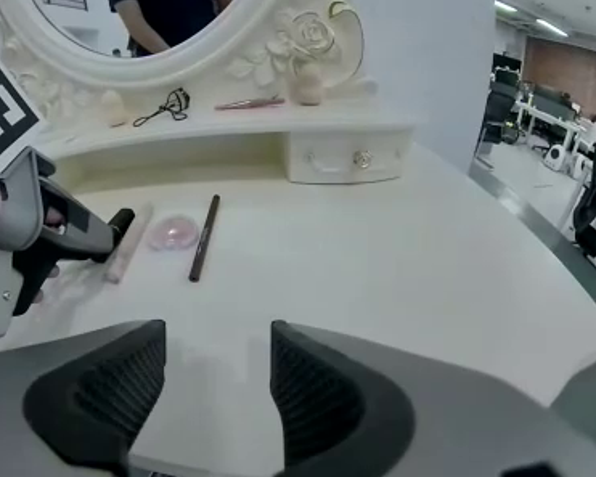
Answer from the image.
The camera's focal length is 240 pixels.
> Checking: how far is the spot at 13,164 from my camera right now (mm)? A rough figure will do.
65
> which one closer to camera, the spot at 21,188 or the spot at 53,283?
spot at 21,188
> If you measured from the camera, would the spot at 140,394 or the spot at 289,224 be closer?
spot at 140,394
